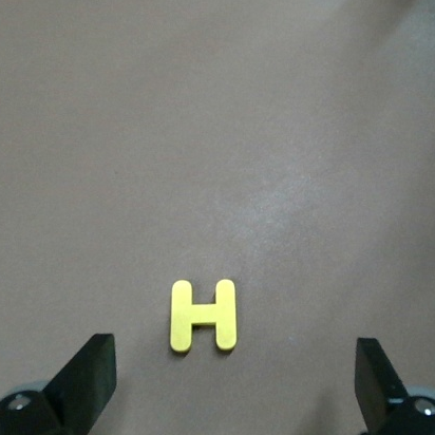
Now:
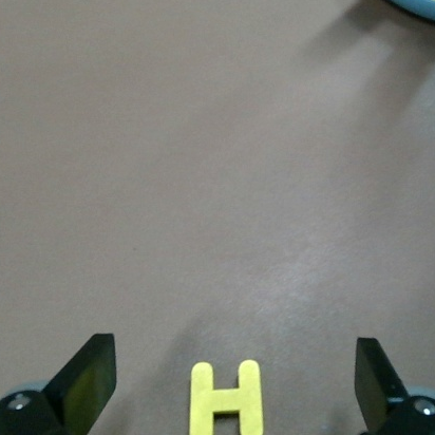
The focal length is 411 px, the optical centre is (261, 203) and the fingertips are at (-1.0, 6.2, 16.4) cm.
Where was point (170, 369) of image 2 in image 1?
[152, 285]
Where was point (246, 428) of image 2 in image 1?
[221, 337]
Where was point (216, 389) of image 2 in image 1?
[195, 304]
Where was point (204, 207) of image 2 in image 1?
[185, 133]
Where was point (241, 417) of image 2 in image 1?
[217, 328]
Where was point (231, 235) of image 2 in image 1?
[212, 163]
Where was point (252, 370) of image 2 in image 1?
[228, 288]
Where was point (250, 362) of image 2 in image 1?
[227, 281]
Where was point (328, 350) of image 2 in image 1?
[299, 272]
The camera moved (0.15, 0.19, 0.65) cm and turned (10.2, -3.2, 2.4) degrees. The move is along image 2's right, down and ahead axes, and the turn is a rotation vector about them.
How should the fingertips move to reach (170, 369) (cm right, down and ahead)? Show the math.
In image 1: (152, 285)
Lens distortion: small
With the camera's turn undone = (152, 285) rotated by (-10.2, 3.2, -2.4) degrees = (176, 367)
Disparity in x = 176 - 170 = 6 px, too small to triangulate
Depth: about 18.2 cm
Right of the camera = (x - centre x) * depth / focal length = (170 - 261) * 18.2 / 411 = -4.0 cm
Down from the camera = (y - centre y) * depth / focal length = (369 - 203) * 18.2 / 411 = 7.4 cm
From the fingertips = (right, down, depth) - fingertips = (-4.0, 7.4, 18.2) - (-1.0, 6.2, 16.4) = (-3.0, 1.2, 1.8) cm
Would closing now pinch that exact spot? no
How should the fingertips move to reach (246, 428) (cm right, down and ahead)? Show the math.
In image 1: (221, 337)
Lens distortion: small
With the camera's turn undone = (221, 337) rotated by (-10.2, 3.2, -2.4) degrees = (250, 424)
Disparity in x = 250 - 246 = 4 px, too small to triangulate
Depth: about 16.3 cm
Right of the camera = (x - centre x) * depth / focal length = (246 - 261) * 16.3 / 411 = -0.6 cm
Down from the camera = (y - centre y) * depth / focal length = (428 - 203) * 16.3 / 411 = 8.9 cm
From the fingertips = (right, down, depth) - fingertips = (-0.6, 8.9, 16.3) - (-1.0, 6.2, 16.4) = (0.4, 2.7, -0.1) cm
Would closing now pinch that exact spot? no
